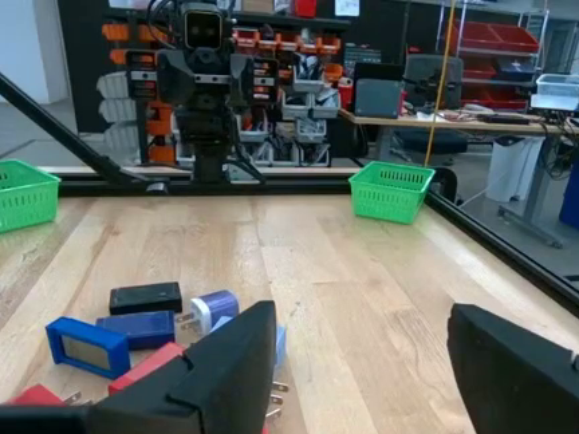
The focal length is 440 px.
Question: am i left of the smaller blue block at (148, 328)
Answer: No

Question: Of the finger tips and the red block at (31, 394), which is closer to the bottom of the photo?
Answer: The red block at (31, 394)

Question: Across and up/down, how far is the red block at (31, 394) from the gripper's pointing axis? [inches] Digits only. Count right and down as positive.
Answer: (-7.4, 4.9)

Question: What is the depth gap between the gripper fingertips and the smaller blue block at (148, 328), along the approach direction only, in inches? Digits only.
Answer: 8.2

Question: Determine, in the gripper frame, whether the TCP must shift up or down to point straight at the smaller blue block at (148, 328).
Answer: down

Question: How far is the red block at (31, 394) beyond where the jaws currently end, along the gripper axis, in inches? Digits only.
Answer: 4.7

